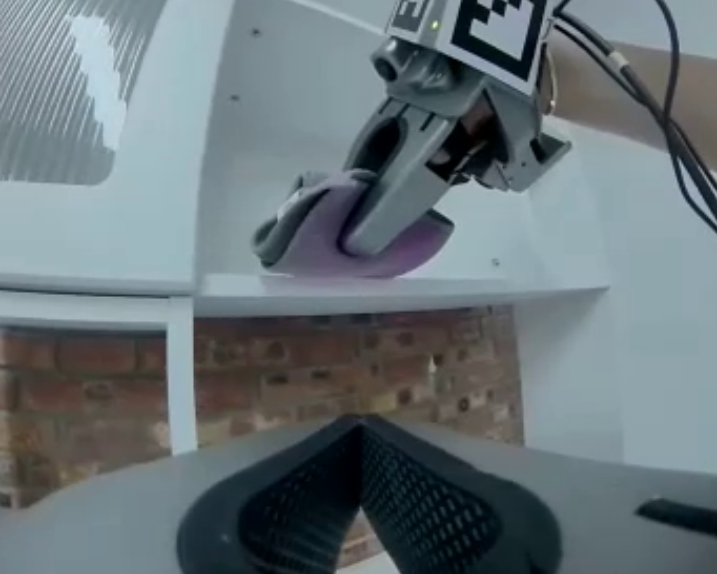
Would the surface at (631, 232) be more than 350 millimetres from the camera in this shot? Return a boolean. true
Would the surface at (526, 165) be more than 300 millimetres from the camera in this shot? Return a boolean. false
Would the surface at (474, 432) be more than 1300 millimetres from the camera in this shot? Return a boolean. false
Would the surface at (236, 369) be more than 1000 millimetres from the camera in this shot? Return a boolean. false
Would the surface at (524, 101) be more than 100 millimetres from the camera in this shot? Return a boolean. true
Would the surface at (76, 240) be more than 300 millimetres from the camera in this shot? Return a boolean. false
